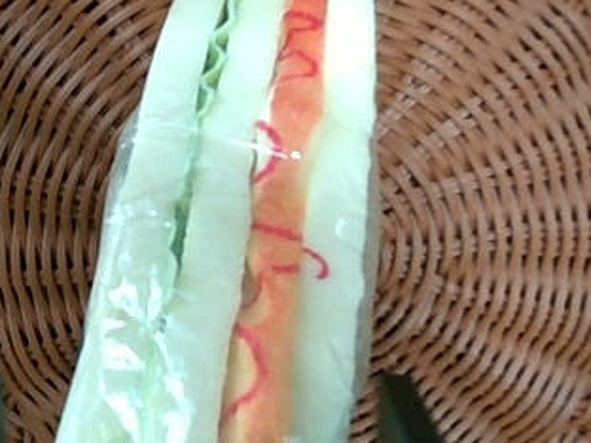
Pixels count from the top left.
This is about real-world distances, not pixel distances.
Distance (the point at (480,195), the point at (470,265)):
2.2 cm.
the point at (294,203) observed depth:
14.6 cm.
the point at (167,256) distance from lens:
13.7 cm.
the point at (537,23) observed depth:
20.8 cm.
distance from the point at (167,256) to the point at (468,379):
13.1 cm.
